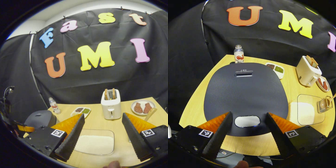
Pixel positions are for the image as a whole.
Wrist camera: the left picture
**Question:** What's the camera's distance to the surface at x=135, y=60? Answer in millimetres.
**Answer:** About 570 mm

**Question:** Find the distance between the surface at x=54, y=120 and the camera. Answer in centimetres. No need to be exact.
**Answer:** About 36 cm

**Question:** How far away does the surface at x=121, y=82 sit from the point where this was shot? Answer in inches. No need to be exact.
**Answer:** About 27 in

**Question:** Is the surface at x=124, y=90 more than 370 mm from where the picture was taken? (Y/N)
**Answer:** Y

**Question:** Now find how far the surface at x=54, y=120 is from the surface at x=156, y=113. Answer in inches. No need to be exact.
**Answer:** About 27 in

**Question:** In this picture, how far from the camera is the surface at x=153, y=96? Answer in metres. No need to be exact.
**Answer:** About 0.58 m

